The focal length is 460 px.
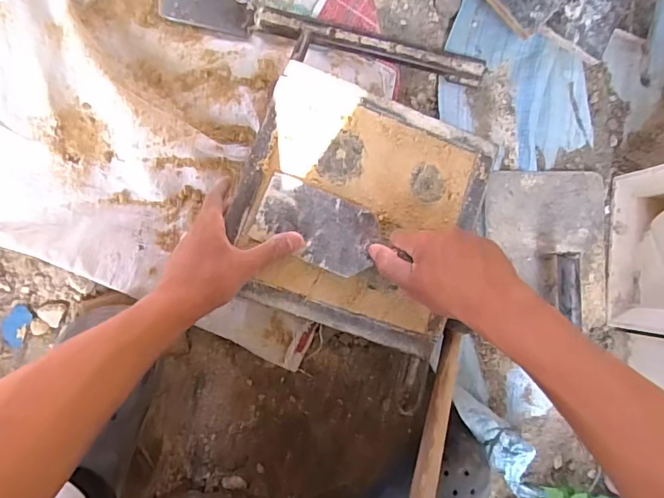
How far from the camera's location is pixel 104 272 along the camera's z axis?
0.49m

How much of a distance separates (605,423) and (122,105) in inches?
20.40

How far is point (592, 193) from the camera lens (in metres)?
0.60

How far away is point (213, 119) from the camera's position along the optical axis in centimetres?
55.5

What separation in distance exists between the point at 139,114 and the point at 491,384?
538 millimetres

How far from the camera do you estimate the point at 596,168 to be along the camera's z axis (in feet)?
2.01

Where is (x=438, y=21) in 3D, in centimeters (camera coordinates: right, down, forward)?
(14.0, -29.8, 60.5)

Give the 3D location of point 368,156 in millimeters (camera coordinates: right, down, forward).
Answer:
(36, -94, 467)

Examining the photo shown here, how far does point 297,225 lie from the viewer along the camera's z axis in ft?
1.47

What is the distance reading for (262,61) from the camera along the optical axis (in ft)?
1.82

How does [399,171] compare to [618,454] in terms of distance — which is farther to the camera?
[399,171]

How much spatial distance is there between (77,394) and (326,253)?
24.4cm

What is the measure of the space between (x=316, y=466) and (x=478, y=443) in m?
0.20

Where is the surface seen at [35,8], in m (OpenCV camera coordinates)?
(-0.305, -0.248, 0.475)

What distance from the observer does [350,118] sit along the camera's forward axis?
46.4 cm

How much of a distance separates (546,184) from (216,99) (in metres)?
0.43

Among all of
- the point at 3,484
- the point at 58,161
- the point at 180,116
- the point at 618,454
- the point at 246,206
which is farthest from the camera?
the point at 180,116

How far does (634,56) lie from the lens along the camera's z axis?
2.071 feet

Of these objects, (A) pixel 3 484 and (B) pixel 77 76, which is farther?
(B) pixel 77 76

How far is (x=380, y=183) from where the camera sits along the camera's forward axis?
46.8 cm

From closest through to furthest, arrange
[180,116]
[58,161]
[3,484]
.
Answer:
[3,484] → [58,161] → [180,116]

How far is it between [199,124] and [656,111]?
0.61 metres

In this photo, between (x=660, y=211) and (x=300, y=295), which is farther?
(x=660, y=211)
